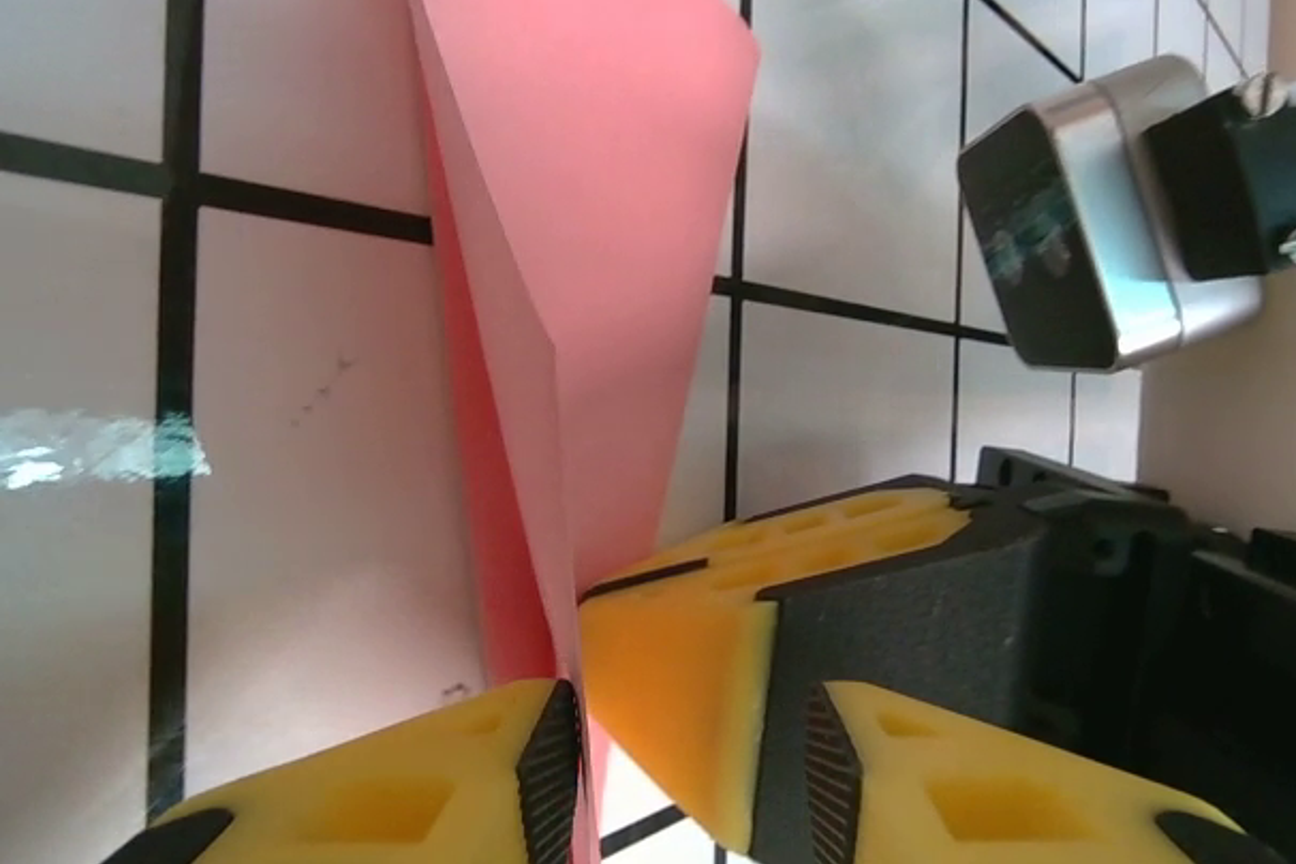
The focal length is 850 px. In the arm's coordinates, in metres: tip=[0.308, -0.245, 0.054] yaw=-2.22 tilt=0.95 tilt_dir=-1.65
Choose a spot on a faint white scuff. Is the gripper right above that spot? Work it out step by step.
Faint white scuff: at (50, 448)
Where the gripper would land: (458, 645)
Gap right in the image ~ -0.049 m
Gap up in the image ~ 0.031 m
Image right, in the arm's axes = (cos(yaw), sin(yaw)) = (cos(-2.22), sin(-2.22)) = (-0.605, -0.797)
Image up, in the arm's axes = (-sin(yaw), cos(yaw)) = (0.797, -0.605)
Move = gap right * image right + gap up * image up = -0.049 * (-0.605, -0.797) + 0.031 * (0.797, -0.605) = (0.054, 0.020) m
New position = tip + move = (0.308, -0.245) + (0.054, 0.020) = (0.362, -0.225) m
Distance to move = sqrt(0.054**2 + 0.020**2) = 0.058 m
Lined up (within 0.02 m)? 0.058 >= 0.02, so no
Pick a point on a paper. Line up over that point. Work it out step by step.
Paper: at (587, 73)
Where the gripper would land: (458, 645)
Gap right in the image ~ 0.023 m
Gap up in the image ~ 0.089 m
Image right, in the arm's axes = (cos(yaw), sin(yaw)) = (cos(-2.22), sin(-2.22)) = (-0.605, -0.797)
Image up, in the arm's axes = (-sin(yaw), cos(yaw)) = (0.797, -0.605)
Move = gap right * image right + gap up * image up = 0.023 * (-0.605, -0.797) + 0.089 * (0.797, -0.605) = (0.057, -0.072) m
New position = tip + move = (0.308, -0.245) + (0.057, -0.072) = (0.365, -0.317) m
Distance to move = sqrt(0.057**2 + (-0.072)**2) = 0.092 m
Already lined up (within 0.02 m)? 0.092 >= 0.02, so no
